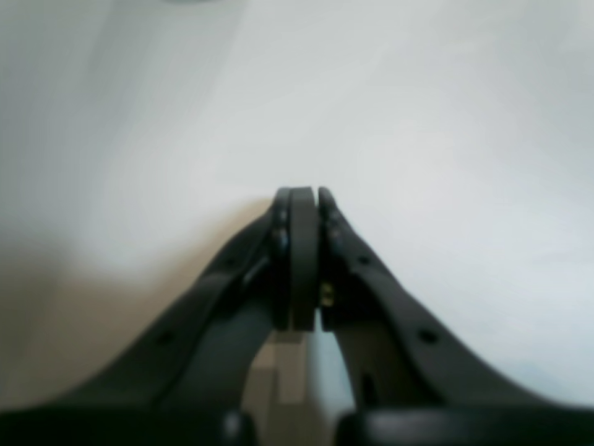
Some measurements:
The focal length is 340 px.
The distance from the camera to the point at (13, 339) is 13 centimeters.
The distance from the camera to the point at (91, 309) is 13 centimeters.
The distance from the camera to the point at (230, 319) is 7 centimeters.
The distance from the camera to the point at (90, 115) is 14 centimeters.
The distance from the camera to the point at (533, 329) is 10 centimeters.
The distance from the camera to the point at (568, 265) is 11 centimeters.
